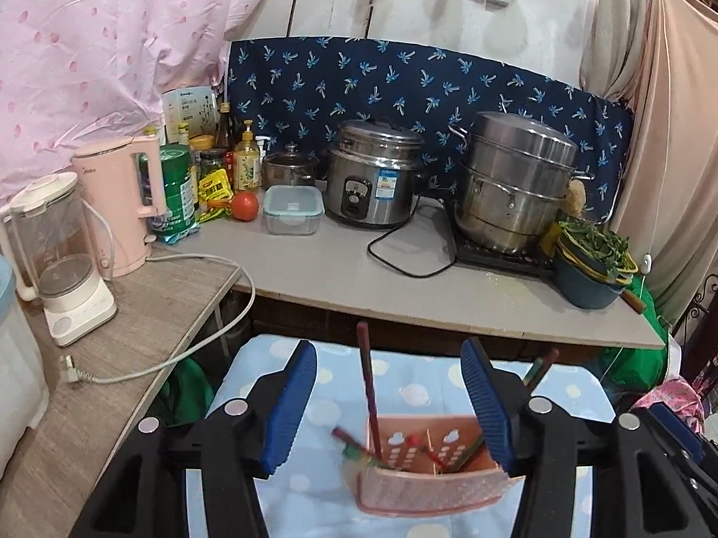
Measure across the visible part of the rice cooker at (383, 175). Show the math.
True size ≈ 22.8 cm
Opposite edges: (328, 169), (416, 180)
Size in pixels = √((416 − 328)² + (180 − 169)²) = 89 px
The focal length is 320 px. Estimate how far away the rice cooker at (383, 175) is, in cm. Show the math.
Depth = focal length × true size ÷ size in pixels = 320 × 22.8 ÷ 89 = 82.0 cm
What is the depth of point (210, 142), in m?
0.827
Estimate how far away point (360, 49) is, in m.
0.834
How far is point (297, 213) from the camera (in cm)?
70.9
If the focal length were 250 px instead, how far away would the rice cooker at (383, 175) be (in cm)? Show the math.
Depth = focal length × true size ÷ size in pixels = 250 × 22.8 ÷ 89 = 64.0 cm
